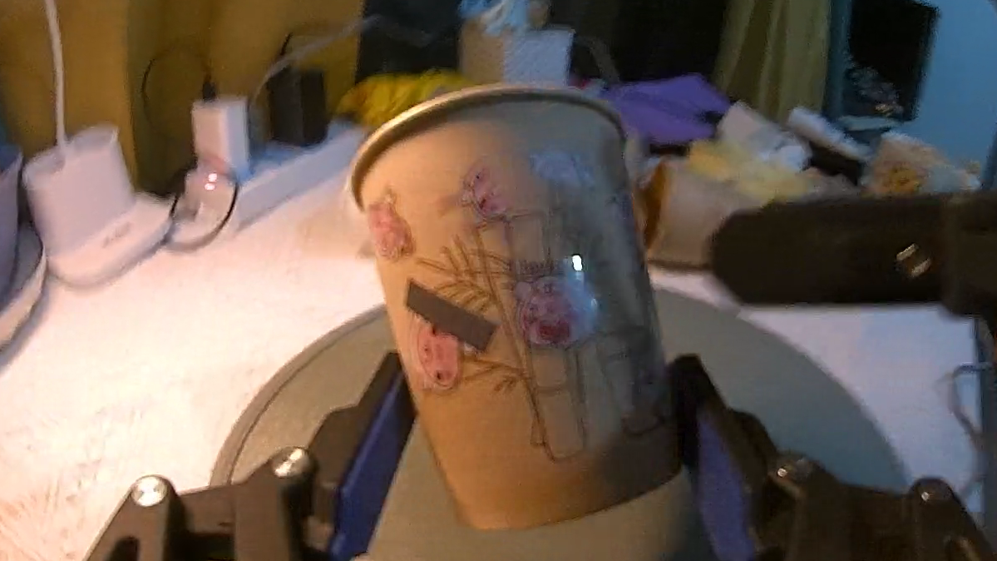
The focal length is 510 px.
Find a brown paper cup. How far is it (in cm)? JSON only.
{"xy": [497, 205], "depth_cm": 9.3}
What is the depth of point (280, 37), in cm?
37.5
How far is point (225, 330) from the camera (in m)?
0.237
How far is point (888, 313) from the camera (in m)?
0.318
